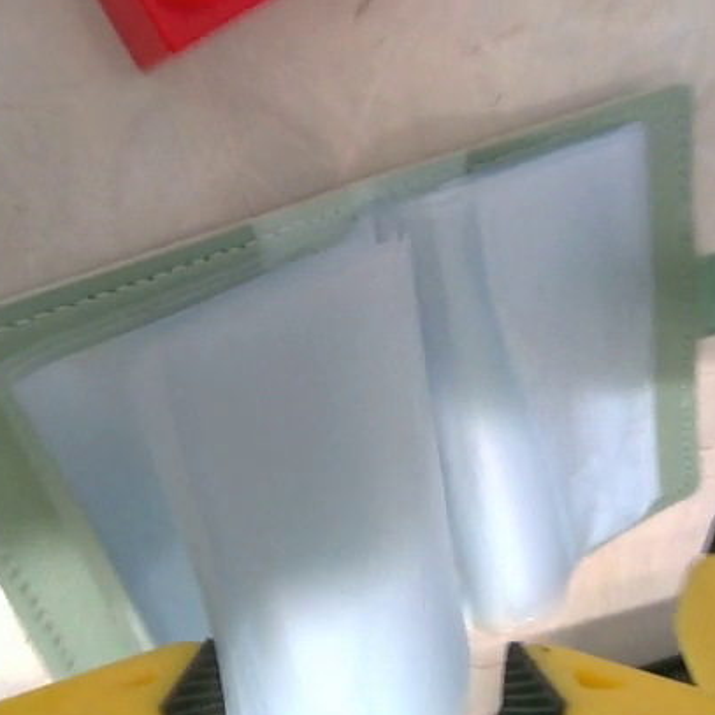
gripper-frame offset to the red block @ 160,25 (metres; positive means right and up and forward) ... [-0.03, 0.08, 0.03]
